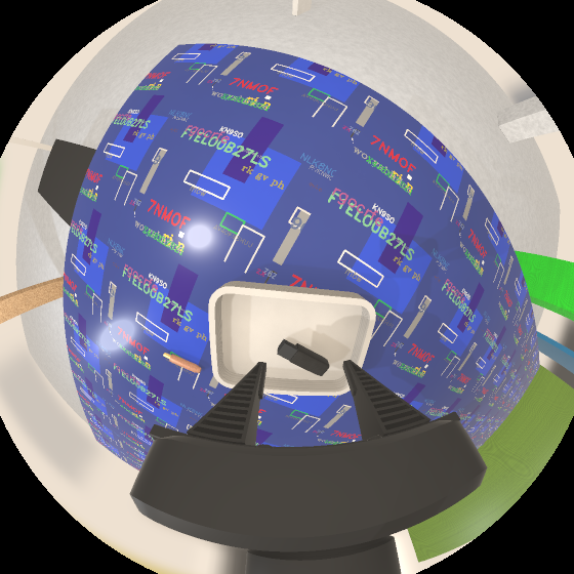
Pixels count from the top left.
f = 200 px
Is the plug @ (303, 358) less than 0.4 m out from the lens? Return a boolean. True
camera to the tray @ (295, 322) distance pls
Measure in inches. It's roughly 7.5 in from the lens.
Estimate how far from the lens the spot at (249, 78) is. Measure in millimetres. It's 129 mm away.
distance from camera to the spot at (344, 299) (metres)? It's roughly 0.164 m from the lens.
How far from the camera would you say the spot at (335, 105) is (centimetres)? 14.0 cm from the camera.
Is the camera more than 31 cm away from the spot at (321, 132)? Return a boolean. False
